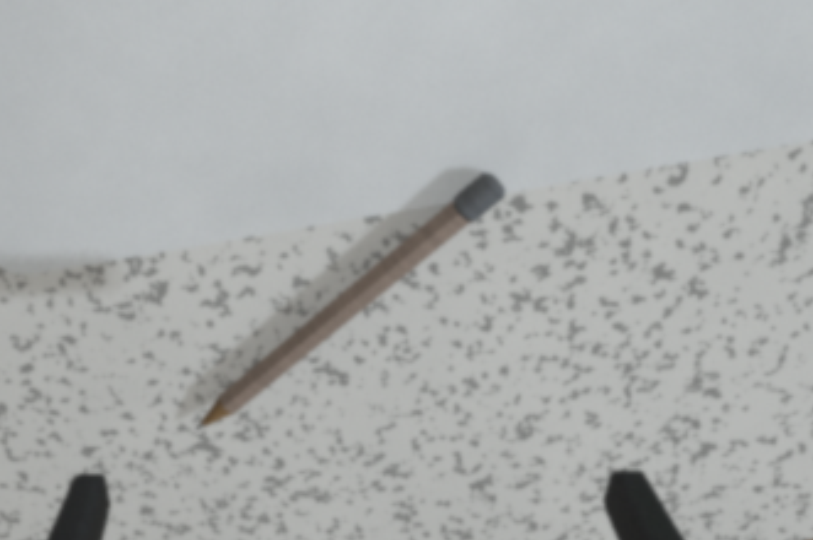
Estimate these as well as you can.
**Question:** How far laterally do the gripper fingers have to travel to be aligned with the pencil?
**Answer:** 0.5 centimetres right.

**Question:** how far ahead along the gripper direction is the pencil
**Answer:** Approximately 6.0 centimetres.

